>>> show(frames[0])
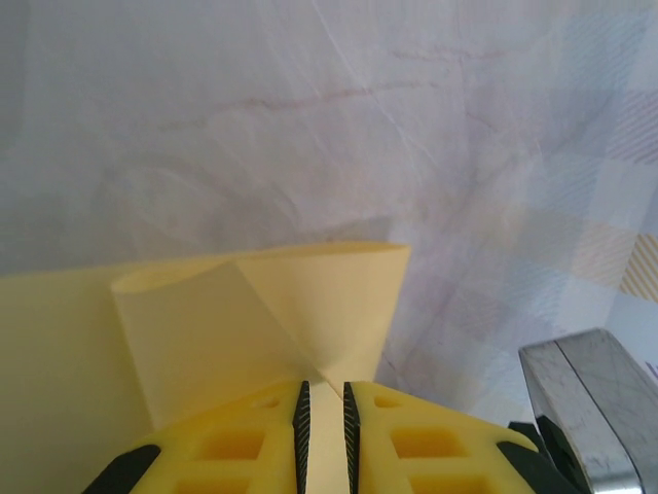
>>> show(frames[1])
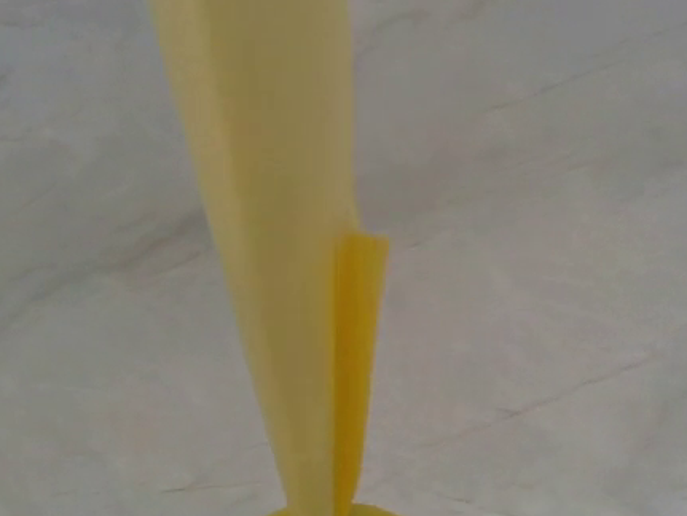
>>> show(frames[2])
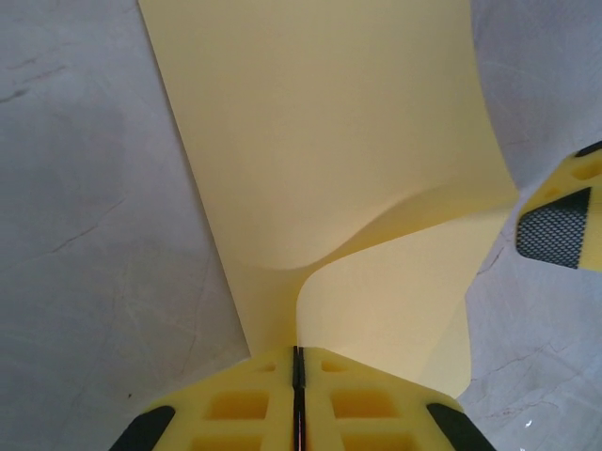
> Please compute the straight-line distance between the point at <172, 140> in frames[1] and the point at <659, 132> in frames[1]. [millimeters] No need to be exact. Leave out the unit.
213
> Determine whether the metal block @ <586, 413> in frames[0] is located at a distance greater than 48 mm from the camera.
yes
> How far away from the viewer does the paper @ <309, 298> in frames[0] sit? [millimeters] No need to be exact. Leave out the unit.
93
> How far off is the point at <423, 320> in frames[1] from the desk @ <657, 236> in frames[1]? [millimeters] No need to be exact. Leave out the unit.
100
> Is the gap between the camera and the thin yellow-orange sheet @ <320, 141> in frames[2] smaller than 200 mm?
yes
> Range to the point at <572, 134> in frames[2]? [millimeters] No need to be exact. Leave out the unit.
185
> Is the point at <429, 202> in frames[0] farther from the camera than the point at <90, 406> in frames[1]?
no
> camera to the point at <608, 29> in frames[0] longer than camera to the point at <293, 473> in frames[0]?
yes
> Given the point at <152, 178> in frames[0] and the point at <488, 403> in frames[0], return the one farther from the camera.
point at <488, 403> in frames[0]
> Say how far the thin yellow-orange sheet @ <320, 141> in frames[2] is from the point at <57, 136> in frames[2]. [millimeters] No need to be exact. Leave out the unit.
61
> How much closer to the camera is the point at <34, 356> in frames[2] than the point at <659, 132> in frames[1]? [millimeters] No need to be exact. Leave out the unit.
190
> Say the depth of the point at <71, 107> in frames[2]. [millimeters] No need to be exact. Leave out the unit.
70
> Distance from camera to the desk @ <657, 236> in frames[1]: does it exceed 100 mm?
yes
